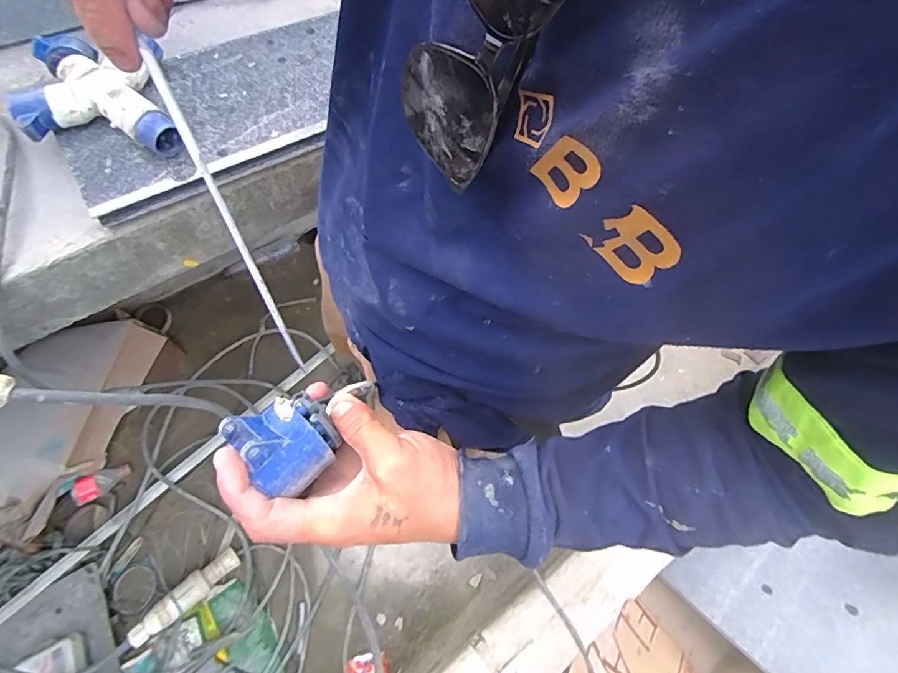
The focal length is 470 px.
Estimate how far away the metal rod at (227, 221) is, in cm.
22.3
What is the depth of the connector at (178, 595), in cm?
98.5
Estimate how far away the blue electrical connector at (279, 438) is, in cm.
26.3
